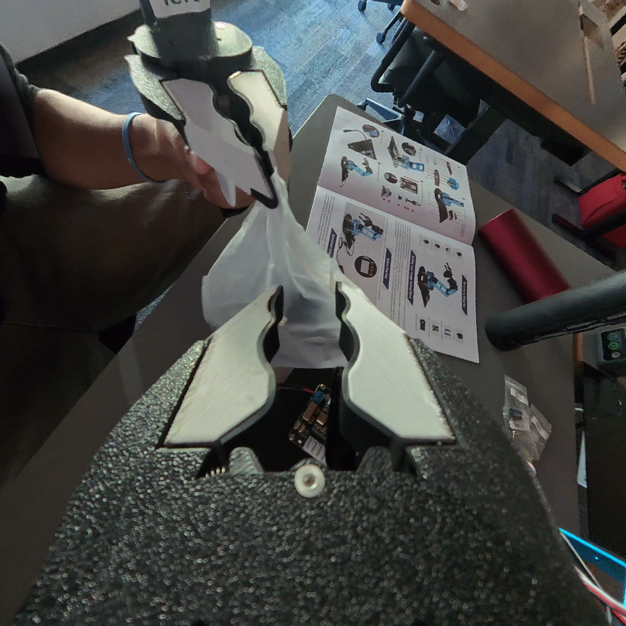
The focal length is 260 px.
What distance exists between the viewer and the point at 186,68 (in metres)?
0.162

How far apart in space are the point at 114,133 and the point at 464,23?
0.889m

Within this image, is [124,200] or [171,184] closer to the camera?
[124,200]

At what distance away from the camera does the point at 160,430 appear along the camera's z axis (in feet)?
0.212

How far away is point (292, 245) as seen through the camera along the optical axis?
140 mm

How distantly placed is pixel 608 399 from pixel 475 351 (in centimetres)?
25.8

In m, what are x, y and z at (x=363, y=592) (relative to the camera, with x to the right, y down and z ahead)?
(0.007, 0.041, 0.039)

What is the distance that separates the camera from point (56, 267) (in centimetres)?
34.4

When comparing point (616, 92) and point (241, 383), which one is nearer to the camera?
point (241, 383)

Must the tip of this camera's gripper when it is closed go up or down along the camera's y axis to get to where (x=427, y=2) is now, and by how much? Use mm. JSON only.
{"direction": "up", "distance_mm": 746}

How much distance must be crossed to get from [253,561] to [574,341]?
632 millimetres

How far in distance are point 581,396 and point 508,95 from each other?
77.6 centimetres

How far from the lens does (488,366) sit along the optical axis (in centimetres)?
38.1

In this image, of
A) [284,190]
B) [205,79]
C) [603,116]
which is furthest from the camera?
[603,116]

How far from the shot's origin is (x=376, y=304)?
0.361 m

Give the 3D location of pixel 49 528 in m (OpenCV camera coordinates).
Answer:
(-0.202, 0.165, 0.202)

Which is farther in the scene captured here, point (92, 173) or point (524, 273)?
point (524, 273)

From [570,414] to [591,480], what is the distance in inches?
3.35

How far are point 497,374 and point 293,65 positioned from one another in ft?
6.996

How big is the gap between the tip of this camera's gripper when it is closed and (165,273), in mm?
384

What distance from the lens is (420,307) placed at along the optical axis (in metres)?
0.380

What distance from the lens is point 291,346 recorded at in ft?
0.518

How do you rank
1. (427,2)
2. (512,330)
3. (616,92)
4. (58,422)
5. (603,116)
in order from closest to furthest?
(58,422) → (512,330) → (427,2) → (603,116) → (616,92)

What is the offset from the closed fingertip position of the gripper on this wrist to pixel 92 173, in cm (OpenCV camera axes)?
(-26.9, -15.5, 16.9)

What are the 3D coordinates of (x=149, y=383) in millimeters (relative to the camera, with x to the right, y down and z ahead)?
(-158, 68, 253)

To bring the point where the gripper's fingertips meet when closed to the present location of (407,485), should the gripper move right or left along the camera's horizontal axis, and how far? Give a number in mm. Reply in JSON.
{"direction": "right", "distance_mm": 19}

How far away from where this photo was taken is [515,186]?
1.929 metres
